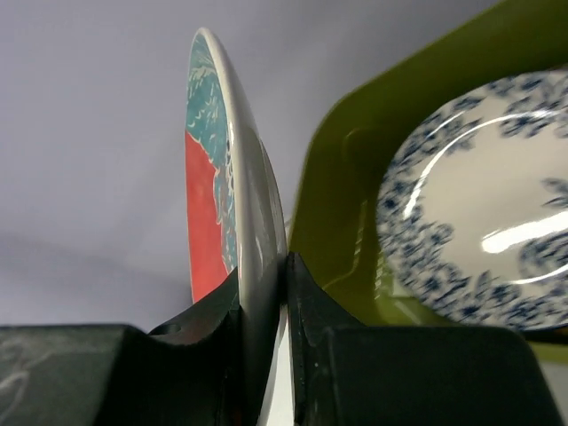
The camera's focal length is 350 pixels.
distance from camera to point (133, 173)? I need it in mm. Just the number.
651
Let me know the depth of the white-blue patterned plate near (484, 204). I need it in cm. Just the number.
30.2
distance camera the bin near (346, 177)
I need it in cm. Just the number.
45.8
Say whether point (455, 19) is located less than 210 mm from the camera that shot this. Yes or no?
No
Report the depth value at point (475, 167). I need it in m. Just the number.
0.312
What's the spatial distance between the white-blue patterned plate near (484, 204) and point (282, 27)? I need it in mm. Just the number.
310
